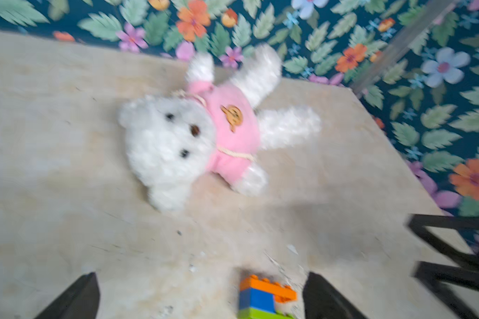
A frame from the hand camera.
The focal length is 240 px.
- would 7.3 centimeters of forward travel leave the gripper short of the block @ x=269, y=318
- Yep
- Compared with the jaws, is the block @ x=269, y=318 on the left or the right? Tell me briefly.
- Should be right.
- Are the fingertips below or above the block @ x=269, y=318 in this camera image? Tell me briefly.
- The fingertips appear above the block @ x=269, y=318 in the camera image.
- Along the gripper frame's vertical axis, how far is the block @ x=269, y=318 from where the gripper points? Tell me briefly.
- The gripper should go 19.1 centimeters down.
